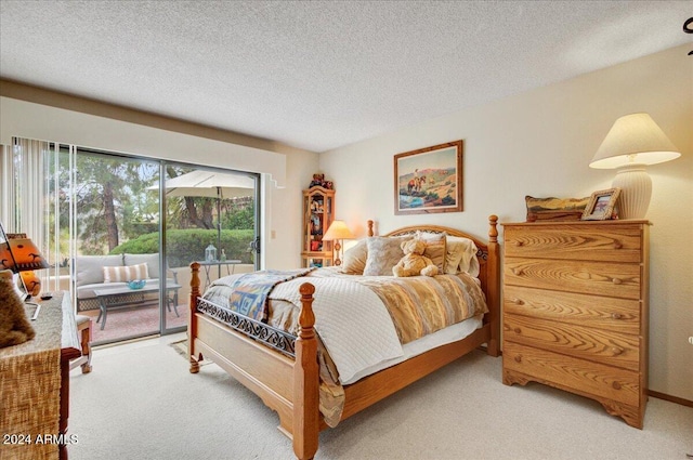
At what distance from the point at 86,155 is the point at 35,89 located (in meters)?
0.65

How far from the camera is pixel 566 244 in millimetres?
2160

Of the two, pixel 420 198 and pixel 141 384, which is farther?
pixel 420 198

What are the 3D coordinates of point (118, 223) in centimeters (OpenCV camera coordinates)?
(-243, -7, 340)

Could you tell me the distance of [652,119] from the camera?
86.4 inches

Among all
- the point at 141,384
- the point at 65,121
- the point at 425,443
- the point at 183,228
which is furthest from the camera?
the point at 183,228

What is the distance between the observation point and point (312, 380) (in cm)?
154

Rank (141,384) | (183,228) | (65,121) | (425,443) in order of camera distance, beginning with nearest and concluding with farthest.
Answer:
(425,443), (141,384), (65,121), (183,228)

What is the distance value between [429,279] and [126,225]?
321cm

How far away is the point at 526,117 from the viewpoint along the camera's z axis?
2.88 m

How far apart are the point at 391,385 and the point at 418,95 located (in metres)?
2.46

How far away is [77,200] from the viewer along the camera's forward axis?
10.2 ft

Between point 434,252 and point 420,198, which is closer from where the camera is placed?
point 434,252

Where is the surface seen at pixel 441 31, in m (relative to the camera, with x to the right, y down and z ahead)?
(0.60, -1.25, 2.01)

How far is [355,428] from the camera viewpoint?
1.89 meters

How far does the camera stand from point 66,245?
2996mm

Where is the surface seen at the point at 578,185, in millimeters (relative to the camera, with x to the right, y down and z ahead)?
(1883, -360, 2582)

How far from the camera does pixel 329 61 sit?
7.75ft

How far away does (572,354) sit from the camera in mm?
2115

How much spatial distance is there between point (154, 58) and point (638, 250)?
345cm

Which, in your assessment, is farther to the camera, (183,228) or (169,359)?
(183,228)

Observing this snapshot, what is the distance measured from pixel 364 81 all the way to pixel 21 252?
268 centimetres

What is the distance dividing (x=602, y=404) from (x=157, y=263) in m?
4.19
